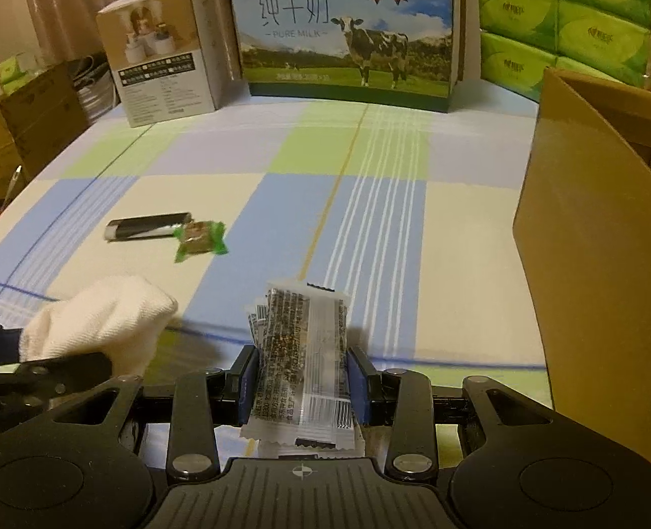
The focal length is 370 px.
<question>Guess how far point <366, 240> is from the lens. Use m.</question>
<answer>0.273 meters.</answer>
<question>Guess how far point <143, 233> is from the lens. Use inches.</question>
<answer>11.4 inches.</answer>
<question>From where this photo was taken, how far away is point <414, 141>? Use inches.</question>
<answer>14.5 inches.</answer>
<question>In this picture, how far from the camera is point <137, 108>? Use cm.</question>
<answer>44.9 centimeters.</answer>
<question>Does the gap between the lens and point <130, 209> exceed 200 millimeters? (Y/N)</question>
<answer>Y.</answer>
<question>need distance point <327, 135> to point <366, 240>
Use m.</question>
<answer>0.170 meters.</answer>
